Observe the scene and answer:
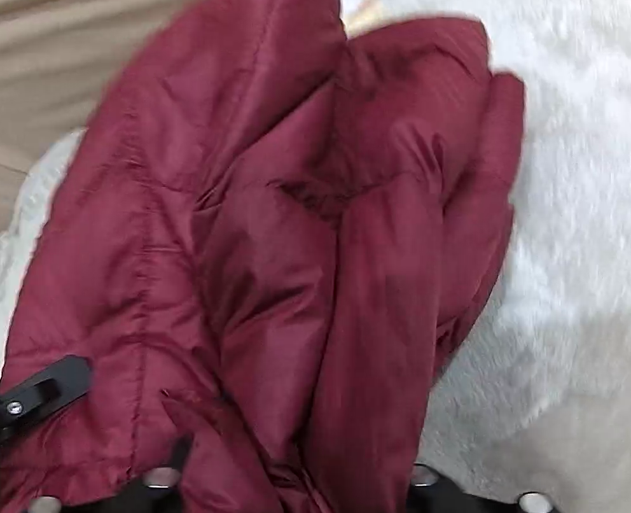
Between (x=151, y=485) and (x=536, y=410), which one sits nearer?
(x=151, y=485)

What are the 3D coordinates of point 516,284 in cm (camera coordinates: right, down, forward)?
(7.3, 0.8, 12.8)

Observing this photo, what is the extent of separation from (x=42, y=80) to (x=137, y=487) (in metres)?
0.66

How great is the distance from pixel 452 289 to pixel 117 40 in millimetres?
589

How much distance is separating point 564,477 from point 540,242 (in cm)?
8.2

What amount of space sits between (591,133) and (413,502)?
6.15 inches

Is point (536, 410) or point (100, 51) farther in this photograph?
point (100, 51)

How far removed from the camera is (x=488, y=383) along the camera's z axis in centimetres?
11.8

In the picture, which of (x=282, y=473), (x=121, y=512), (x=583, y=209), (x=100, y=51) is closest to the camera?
(x=121, y=512)

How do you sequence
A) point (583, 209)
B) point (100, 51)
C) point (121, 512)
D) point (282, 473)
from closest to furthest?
1. point (121, 512)
2. point (282, 473)
3. point (583, 209)
4. point (100, 51)

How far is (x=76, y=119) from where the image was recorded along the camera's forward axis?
56.7 cm

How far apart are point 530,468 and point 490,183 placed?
9.2 cm

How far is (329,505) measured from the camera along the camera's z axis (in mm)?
85

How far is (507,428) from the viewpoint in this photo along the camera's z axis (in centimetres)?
10.7

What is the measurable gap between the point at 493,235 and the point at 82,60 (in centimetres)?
62.1

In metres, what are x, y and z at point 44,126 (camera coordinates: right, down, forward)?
(-0.473, -0.252, 0.552)

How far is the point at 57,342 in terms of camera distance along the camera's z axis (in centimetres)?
15.9

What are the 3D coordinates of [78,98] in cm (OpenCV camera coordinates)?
(-38.5, -28.0, 53.3)

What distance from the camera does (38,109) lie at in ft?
1.70

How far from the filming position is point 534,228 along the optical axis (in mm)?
133

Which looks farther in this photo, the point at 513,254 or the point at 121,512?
the point at 513,254

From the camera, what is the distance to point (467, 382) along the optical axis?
123mm

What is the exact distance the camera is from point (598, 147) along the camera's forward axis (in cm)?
12.7
